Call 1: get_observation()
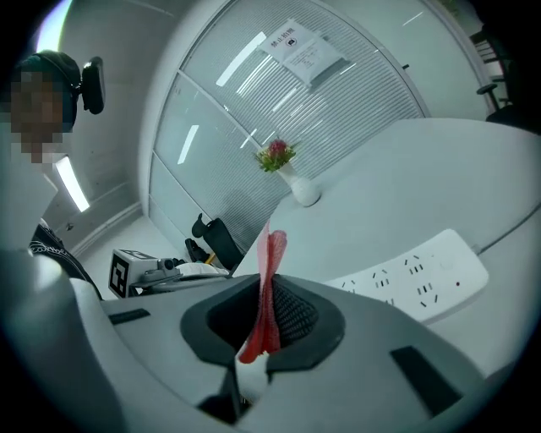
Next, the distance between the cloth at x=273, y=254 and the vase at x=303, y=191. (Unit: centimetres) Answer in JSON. {"estimate_cm": 44.1}
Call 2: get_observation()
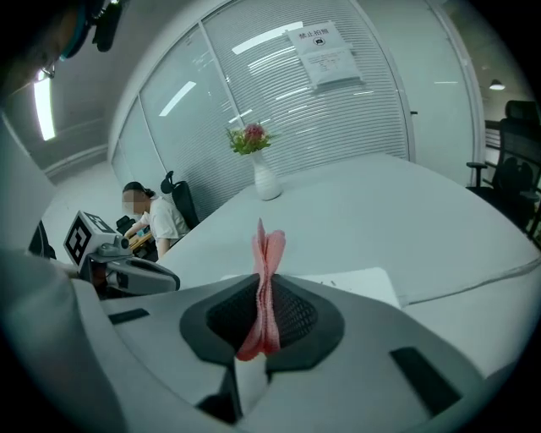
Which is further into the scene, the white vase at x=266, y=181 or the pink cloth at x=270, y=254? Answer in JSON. {"estimate": "white vase"}
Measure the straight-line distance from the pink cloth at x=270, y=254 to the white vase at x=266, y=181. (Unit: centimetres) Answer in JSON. {"estimate_cm": 43.0}
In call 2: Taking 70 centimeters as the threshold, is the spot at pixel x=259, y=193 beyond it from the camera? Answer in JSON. {"estimate": false}
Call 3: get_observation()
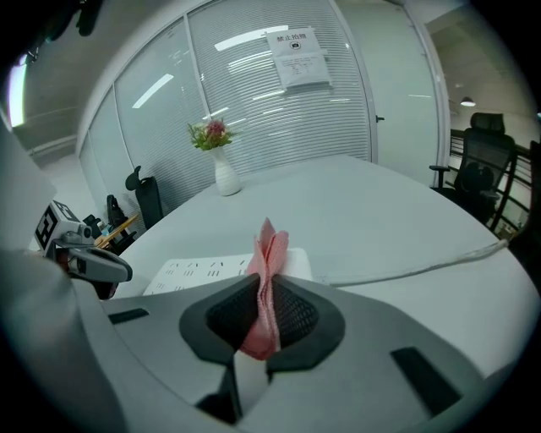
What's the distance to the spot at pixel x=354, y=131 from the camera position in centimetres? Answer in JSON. {"estimate_cm": 71.5}
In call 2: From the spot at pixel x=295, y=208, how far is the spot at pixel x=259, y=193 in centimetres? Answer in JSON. {"estimate_cm": 20.2}
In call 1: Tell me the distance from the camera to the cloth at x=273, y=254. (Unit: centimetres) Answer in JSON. {"estimate_cm": 10.4}
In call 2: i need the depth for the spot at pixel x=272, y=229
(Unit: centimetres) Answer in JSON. {"estimate_cm": 33.1}
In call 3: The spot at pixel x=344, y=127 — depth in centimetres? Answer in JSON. {"estimate_cm": 71.3}
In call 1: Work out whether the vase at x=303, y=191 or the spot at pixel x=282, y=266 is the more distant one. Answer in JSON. {"estimate": "vase at x=303, y=191"}
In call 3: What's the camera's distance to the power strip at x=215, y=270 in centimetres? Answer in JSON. {"estimate_cm": 14.8}
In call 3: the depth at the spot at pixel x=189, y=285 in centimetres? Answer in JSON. {"estimate_cm": 13.4}
